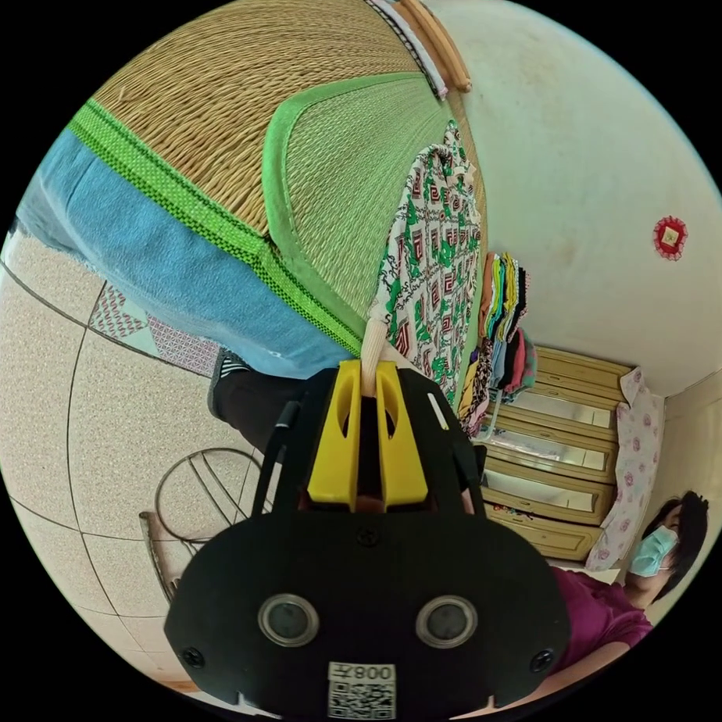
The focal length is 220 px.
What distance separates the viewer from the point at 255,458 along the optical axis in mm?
943

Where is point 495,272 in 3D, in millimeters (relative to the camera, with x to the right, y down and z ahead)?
(872, -590, 1207)

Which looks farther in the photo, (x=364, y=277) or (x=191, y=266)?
(x=364, y=277)

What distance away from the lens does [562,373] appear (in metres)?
1.756

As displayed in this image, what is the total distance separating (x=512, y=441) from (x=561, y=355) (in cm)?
113.1

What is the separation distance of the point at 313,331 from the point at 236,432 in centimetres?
89.4

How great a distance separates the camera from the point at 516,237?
1103 mm

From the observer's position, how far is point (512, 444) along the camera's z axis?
1.880 m

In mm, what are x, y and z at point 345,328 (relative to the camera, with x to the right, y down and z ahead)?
(-15, -31, 209)

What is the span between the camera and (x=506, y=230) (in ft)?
3.610

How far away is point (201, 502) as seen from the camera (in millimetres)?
699

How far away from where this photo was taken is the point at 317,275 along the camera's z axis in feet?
0.536

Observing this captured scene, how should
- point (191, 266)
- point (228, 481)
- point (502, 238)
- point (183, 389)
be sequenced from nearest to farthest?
point (191, 266) → point (183, 389) → point (228, 481) → point (502, 238)

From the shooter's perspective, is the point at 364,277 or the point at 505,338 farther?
the point at 505,338

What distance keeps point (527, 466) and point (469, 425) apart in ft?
4.578

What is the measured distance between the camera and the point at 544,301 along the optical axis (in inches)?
57.30

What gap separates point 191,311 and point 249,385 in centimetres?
38.2

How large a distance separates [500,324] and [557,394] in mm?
1410

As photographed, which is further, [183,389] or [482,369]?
[482,369]

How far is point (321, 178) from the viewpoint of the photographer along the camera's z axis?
0.139m

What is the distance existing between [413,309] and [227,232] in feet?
0.891

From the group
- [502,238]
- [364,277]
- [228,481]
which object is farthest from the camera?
[502,238]

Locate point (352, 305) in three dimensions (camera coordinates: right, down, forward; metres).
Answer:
(-0.009, -0.053, 0.208)
